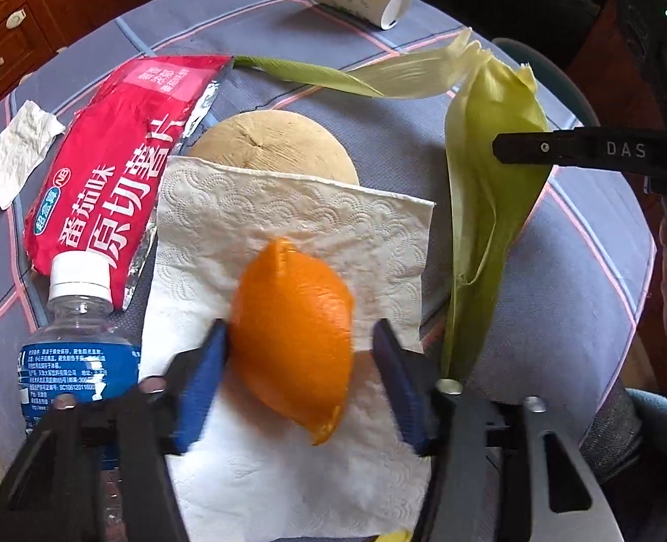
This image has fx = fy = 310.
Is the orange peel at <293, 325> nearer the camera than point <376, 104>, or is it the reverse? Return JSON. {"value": "orange peel at <293, 325>"}
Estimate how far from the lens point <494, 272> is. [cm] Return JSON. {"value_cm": 14.2}
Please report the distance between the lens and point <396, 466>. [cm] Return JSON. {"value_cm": 11.9}
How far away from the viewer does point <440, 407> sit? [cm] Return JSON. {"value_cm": 7.6}
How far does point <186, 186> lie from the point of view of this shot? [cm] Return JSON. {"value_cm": 11.7}
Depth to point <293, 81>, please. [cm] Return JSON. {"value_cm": 18.8}
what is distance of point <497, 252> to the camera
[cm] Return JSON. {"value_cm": 14.4}
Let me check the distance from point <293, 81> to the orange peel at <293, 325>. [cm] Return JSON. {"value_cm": 17.5}
